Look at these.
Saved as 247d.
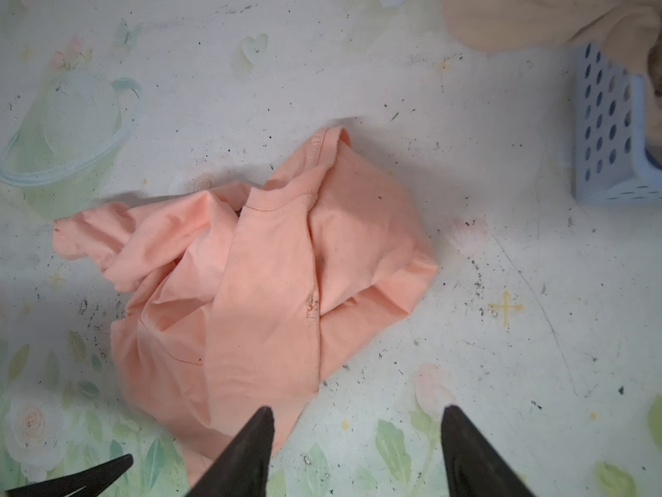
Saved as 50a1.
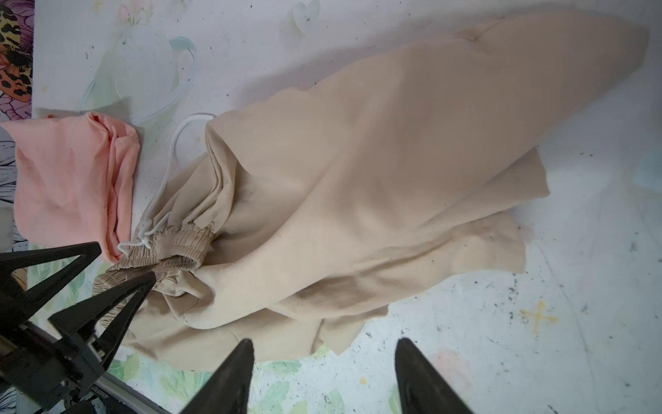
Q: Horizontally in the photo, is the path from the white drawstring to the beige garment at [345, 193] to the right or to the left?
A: right
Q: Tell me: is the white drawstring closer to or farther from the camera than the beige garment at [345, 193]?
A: farther
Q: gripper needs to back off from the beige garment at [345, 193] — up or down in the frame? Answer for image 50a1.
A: down
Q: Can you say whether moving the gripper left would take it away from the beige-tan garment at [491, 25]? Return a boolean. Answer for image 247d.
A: true
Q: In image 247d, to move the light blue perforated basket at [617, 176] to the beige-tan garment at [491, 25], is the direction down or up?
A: up
